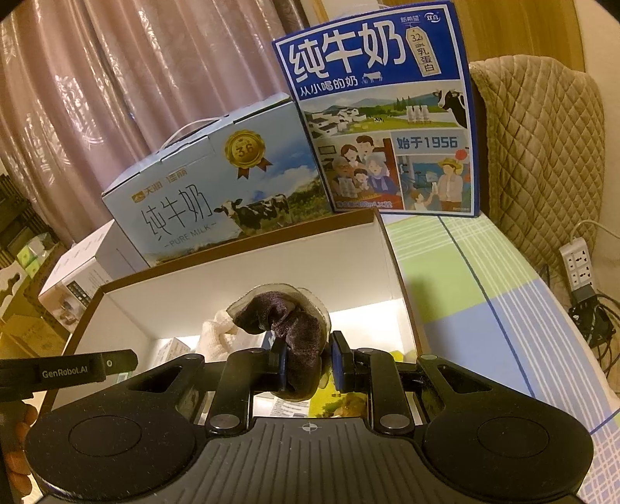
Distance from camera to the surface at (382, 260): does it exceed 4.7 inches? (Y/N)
Y
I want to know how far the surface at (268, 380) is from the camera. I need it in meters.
0.091 meters
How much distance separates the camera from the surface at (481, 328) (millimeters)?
237 millimeters
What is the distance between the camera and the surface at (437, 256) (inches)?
12.7 inches
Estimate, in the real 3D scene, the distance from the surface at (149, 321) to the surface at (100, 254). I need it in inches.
5.7 inches
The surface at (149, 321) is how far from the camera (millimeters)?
336 millimeters
